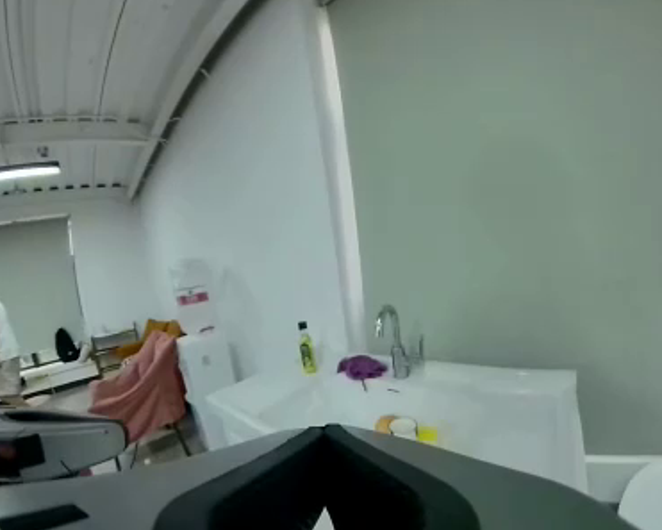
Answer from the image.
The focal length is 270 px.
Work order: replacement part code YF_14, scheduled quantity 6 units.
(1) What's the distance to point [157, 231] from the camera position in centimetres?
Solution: 259.7
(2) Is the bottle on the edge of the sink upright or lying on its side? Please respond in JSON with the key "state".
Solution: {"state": "upright"}
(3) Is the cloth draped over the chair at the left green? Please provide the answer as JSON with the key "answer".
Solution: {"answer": "no"}
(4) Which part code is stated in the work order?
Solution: YF_14
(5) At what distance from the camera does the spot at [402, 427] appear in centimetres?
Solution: 62.7
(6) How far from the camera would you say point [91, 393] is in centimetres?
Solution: 133.5
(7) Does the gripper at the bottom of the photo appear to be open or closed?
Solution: It appears closed.
